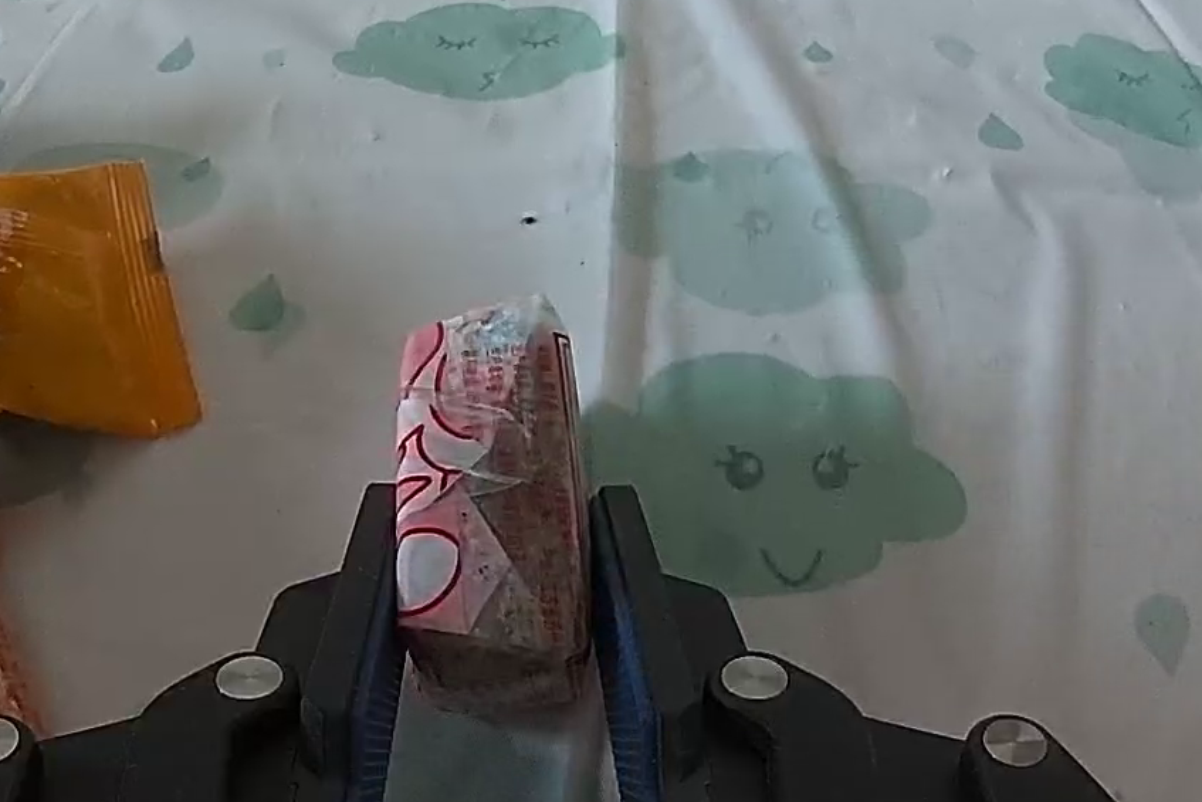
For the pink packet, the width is 2.2 cm.
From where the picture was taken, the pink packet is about 11.0 cm away.
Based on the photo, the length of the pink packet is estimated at 5.3 cm.
